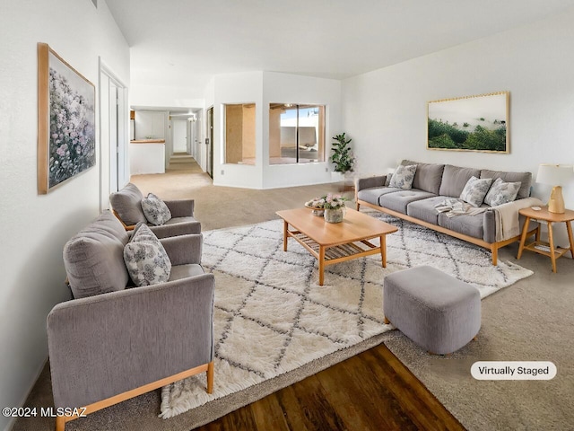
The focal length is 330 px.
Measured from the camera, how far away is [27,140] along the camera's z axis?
1729 millimetres

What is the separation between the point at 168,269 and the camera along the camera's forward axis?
2.01 metres

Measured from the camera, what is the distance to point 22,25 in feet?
5.38

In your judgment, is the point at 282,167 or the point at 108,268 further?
the point at 282,167

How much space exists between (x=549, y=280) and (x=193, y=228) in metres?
3.34

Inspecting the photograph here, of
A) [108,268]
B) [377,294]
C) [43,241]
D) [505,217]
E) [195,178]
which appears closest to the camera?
[108,268]

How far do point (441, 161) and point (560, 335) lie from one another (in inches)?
145

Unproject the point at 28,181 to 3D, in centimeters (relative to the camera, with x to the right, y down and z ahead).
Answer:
(-136, -18, 172)

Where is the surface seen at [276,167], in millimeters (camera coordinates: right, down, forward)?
(-251, -1165, 7945)

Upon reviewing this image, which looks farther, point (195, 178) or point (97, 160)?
point (195, 178)

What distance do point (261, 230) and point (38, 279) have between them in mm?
2922

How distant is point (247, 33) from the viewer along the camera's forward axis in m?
4.71

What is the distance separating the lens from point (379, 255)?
363cm

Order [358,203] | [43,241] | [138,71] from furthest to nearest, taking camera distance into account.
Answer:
[138,71] > [358,203] > [43,241]

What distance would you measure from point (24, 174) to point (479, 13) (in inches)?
184

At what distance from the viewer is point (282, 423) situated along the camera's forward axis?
1.54 meters

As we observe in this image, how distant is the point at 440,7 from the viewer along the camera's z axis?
12.0ft

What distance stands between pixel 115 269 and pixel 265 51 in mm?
5094

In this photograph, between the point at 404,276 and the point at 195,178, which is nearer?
the point at 404,276

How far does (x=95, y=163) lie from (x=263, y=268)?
1.99 m

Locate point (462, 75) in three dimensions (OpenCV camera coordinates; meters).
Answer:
(2.65, -2.11, 4.95)

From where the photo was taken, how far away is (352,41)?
16.4 feet

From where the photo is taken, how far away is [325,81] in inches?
318
